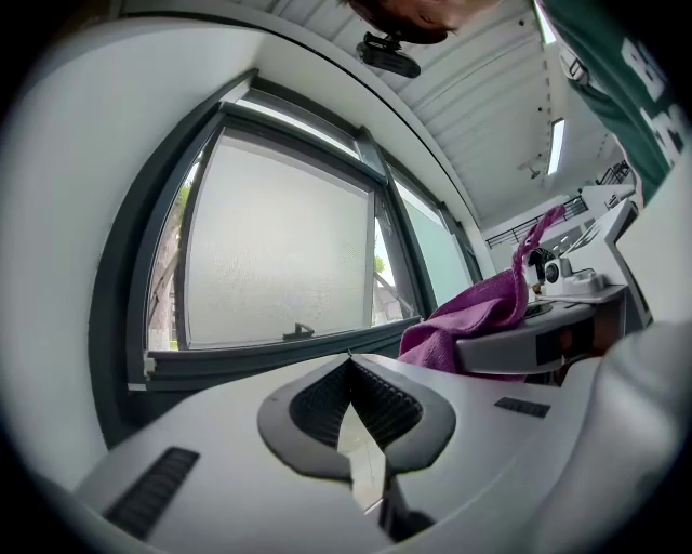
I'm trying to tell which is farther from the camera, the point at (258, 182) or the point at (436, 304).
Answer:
the point at (436, 304)
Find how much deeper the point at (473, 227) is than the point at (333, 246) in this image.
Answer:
~72.9 inches
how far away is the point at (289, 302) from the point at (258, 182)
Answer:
~18.1 inches
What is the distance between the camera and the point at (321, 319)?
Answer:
~25.2 inches
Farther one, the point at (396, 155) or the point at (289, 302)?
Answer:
the point at (396, 155)
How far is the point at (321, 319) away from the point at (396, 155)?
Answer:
~64.3 inches
